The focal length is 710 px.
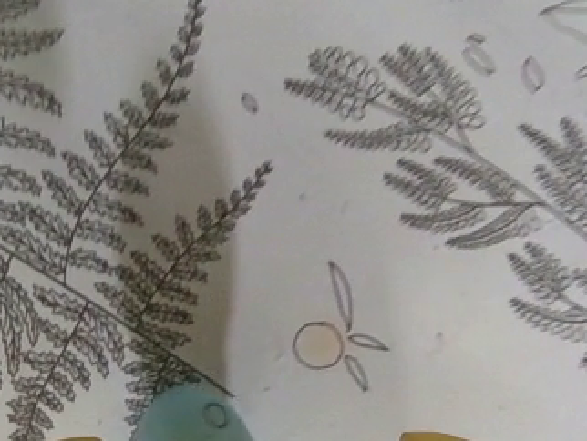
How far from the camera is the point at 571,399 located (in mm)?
132

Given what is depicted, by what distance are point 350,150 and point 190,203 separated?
0.090ft

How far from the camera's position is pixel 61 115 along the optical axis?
0.104m

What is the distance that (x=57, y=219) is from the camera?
105mm

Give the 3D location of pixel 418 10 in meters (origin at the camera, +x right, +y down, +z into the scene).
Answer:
(0.020, -0.034, 0.116)

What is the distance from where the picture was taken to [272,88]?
111 millimetres

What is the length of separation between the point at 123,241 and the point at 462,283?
2.26 inches

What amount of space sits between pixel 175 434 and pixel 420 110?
6.4 cm

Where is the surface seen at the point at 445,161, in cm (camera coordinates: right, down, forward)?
(2.5, -1.0, 12.0)

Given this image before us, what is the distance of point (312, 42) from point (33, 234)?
0.171ft

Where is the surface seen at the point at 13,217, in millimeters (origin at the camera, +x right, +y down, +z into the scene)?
(-42, 0, 103)

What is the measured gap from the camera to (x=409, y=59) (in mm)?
117

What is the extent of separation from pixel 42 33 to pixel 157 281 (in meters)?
0.041

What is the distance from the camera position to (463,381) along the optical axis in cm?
12.6

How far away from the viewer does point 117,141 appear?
0.348ft

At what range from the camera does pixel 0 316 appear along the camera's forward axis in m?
0.105

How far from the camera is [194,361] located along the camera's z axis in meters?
0.113
